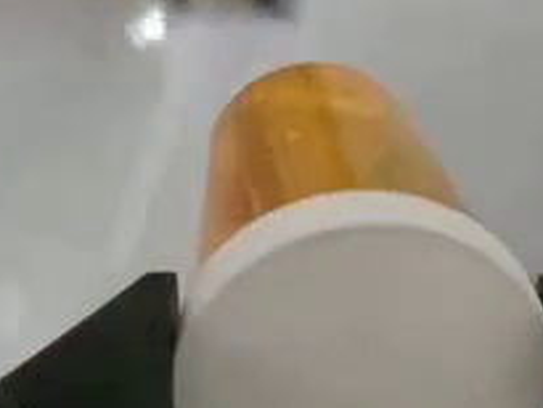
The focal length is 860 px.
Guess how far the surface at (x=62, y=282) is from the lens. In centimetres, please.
About 39.6 cm

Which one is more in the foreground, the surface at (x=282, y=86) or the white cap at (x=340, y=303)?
The white cap at (x=340, y=303)

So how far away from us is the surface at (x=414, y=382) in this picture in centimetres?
About 11.3 cm

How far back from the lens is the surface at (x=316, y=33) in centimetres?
About 40.4 cm

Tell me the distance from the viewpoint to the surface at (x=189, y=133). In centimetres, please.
About 39.8 cm

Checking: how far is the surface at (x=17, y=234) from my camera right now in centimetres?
About 38.6 cm

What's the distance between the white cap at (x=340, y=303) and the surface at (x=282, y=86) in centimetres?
About 6.2 cm

